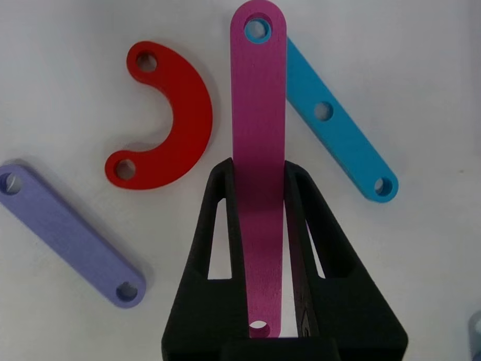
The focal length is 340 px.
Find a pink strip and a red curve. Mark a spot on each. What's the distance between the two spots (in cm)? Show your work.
Pink strip: at (258, 130), depth ≈ 11.9 cm
Red curve: at (192, 119), depth ≈ 15.9 cm
Difference across the image ≈ 3.1 cm
Depth difference = 15.9 - 11.9 = 4.0 cm
Total distance = sqrt(difference across the image^2 + depth difference^2) = sqrt(3.1^2 + 4.0^2) = 5.1 cm
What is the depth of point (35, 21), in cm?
15.4
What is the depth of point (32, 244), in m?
0.159
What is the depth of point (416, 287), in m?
0.189
